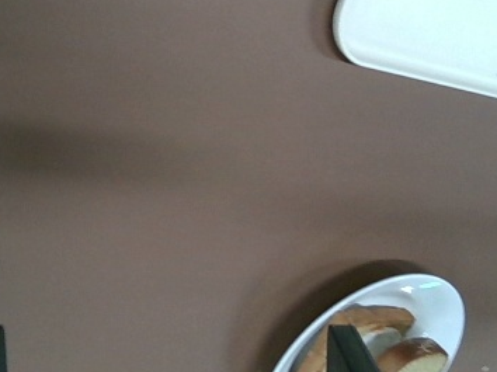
The sideways correction needed to align the end effector with the plate @ (437,299) is 22.5 centimetres right.
The forward offset of the plate @ (437,299) from the gripper's fingertips along the tool axis is 32.2 centimetres.
